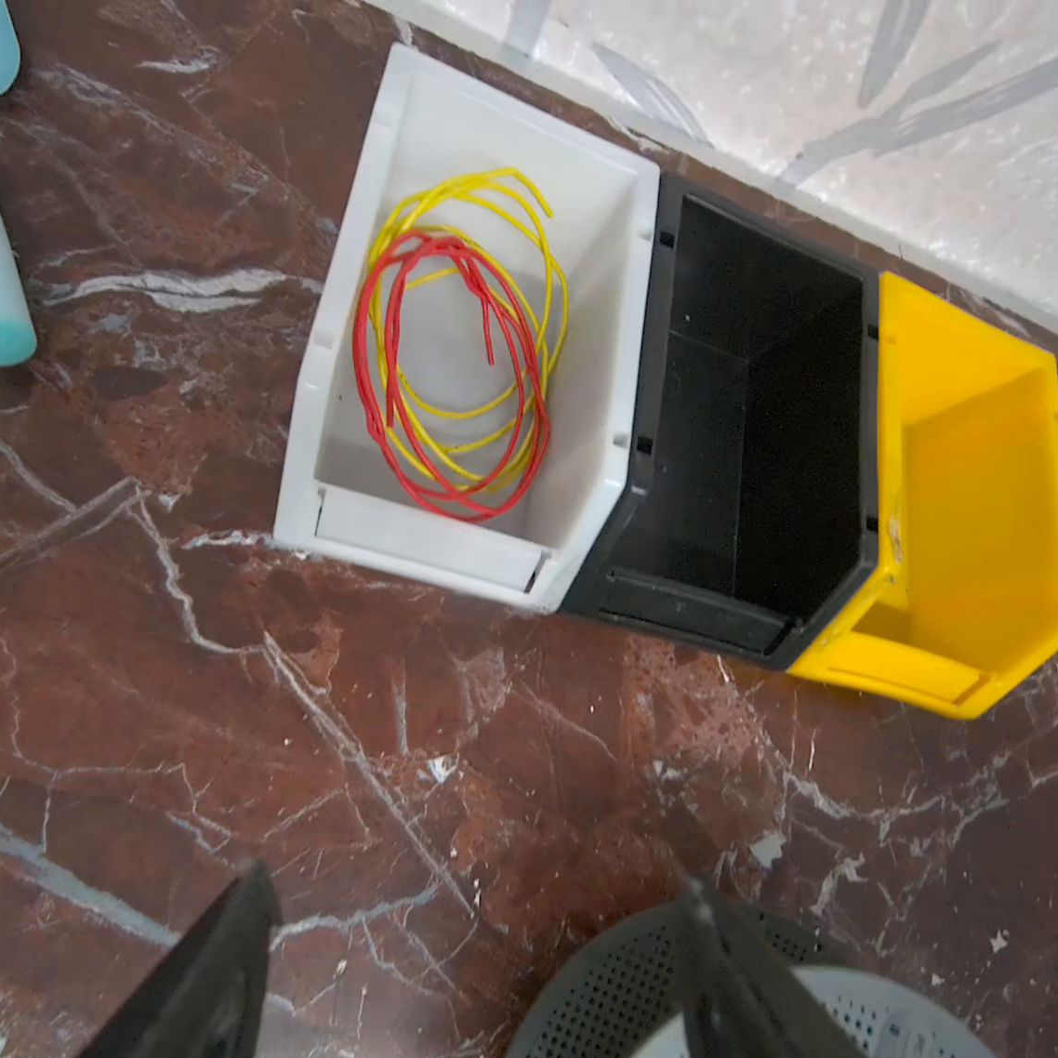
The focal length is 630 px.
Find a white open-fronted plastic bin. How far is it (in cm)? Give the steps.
Pixel: (446, 125)
Endpoints: (421, 580), (545, 113)
Apparent span = √((545 − 421)² + (580 − 113)²) = 483 px
Physical span ≈ 18.6 cm
Depth = focal length × physical span ÷ apparent span = 630 × 18.6 ÷ 483 = 24.3 cm
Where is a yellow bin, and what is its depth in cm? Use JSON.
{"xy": [960, 614], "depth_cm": 33.9}
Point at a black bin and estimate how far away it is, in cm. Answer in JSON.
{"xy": [731, 555], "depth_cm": 33.5}
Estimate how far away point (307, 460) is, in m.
0.224
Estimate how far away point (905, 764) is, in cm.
34.8
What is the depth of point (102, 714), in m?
0.240
